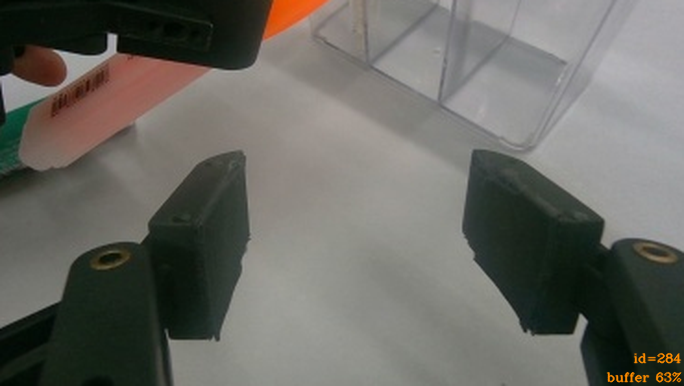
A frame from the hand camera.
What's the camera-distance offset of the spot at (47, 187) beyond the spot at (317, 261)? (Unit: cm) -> 2.6 cm
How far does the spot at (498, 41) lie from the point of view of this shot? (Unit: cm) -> 19.7 cm
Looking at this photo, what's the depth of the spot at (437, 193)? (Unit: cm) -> 16.0 cm
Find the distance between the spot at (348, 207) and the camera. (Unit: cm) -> 16.0 cm
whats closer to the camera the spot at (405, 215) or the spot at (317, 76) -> the spot at (405, 215)
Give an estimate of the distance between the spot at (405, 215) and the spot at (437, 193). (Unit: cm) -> 1.6 cm
